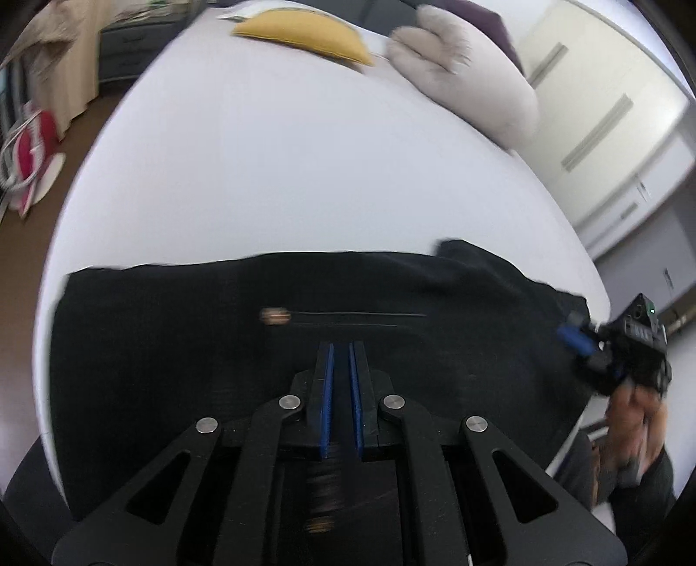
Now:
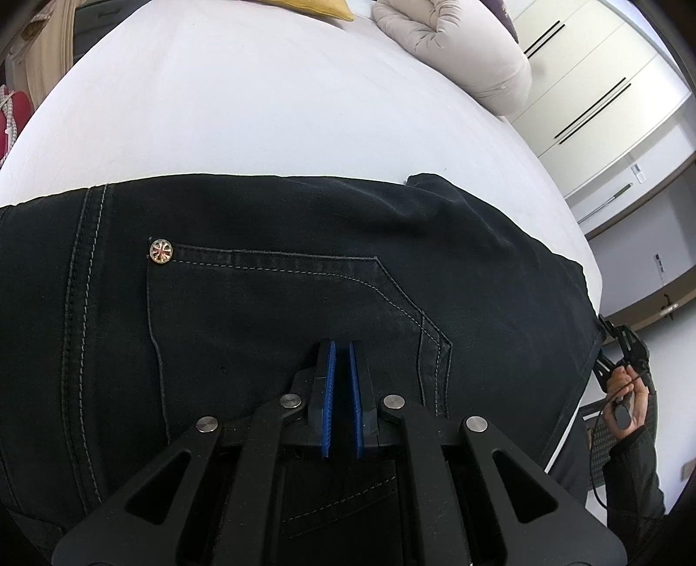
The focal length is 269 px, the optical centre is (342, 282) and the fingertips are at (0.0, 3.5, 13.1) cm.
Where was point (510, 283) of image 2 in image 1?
[516, 323]
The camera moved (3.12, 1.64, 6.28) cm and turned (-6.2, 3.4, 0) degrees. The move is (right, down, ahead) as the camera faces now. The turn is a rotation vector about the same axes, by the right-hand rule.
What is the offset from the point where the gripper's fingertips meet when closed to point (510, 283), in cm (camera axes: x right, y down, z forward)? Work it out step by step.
Same point in image 1: (516, 323)
Lens distortion: too large to triangulate
Depth ≈ 19.8 cm
Right of the camera ≈ 14.4 cm
Down from the camera ≈ 0.0 cm
From the fingertips = (right, down, depth) - fingertips = (14.4, 0.0, 19.8) - (0.0, 3.5, 13.1) = (14.4, -3.5, 6.7) cm
If I closed now, would that point be between the fingertips? no
